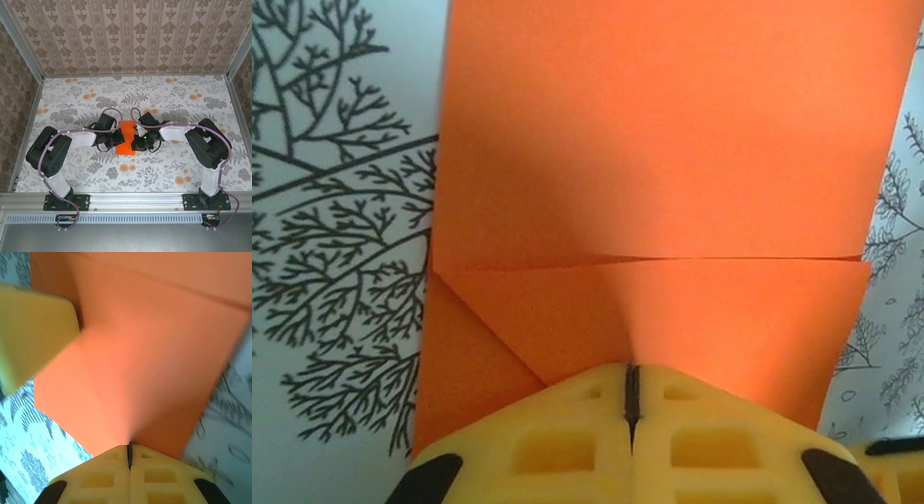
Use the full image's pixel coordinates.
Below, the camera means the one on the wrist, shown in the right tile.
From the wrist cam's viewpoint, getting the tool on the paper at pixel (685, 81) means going up.
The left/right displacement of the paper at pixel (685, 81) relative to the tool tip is 9 mm to the right.
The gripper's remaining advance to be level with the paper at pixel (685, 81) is 18 mm.
